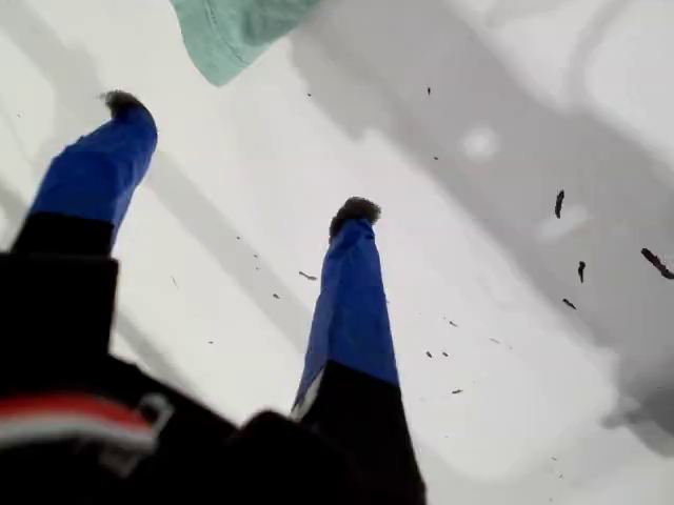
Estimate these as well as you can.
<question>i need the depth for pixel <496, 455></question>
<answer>28.5 cm.</answer>
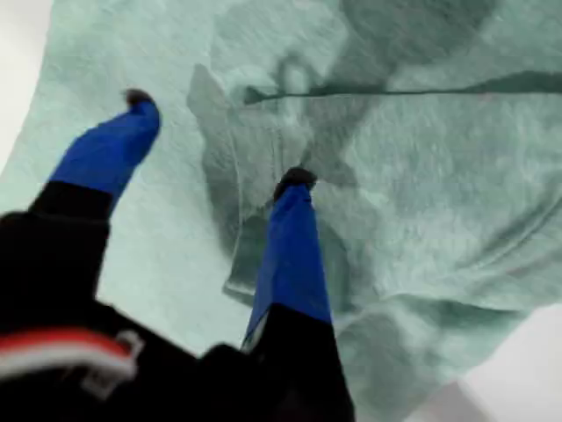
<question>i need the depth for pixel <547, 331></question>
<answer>18.4 cm.</answer>
